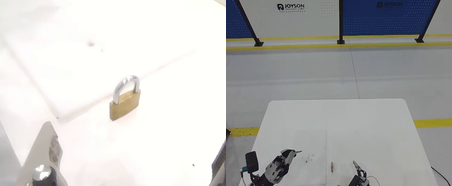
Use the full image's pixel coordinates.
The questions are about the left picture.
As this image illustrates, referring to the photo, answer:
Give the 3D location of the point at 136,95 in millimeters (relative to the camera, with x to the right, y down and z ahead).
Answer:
(30, 3, 229)

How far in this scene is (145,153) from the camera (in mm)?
206

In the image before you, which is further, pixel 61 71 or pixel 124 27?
pixel 124 27

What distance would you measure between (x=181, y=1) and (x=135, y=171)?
466 mm

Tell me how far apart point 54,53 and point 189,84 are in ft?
0.767

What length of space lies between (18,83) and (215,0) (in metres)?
2.409

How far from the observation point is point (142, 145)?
21.2 cm

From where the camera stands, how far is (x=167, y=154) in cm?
20.4

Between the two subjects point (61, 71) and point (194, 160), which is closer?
point (194, 160)

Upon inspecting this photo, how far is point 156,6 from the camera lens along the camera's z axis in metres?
0.445

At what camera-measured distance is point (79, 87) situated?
27.2 centimetres

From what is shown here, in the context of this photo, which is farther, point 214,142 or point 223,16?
point 223,16

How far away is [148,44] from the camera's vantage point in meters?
0.349

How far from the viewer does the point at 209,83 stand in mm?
284

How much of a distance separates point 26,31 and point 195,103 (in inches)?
12.85

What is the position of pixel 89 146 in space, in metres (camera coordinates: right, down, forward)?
(-0.028, 0.064, 0.211)

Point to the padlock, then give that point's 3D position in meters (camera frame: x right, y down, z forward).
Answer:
(125,103), at (0.016, 0.014, 0.225)

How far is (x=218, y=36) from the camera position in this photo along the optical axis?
373mm
